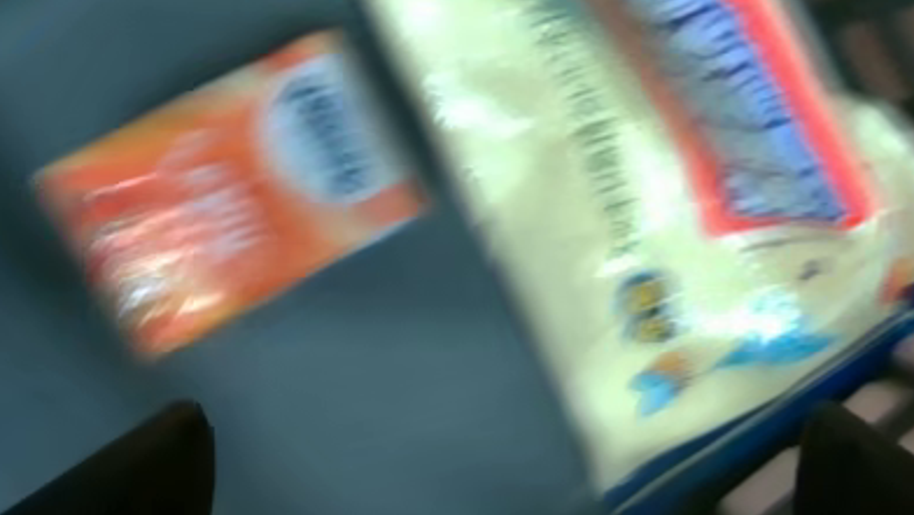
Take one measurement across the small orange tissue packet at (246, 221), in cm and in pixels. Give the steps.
True size ≈ 5.2 cm
Edge pixels: (181, 98), (282, 290)
Size in pixels = sqrt((282 - 181)^2 + (290 - 98)^2) = 217 px
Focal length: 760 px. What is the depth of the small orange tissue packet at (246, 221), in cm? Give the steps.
Depth = focal length * true size / size in pixels = 760 * 5.2 / 217 = 18.2 cm
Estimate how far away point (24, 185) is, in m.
0.197
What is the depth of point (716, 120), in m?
0.161
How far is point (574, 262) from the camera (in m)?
0.195
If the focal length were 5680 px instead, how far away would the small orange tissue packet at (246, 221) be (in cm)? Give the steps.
Depth = focal length * true size / size in pixels = 5680 * 5.2 / 217 = 136.1 cm
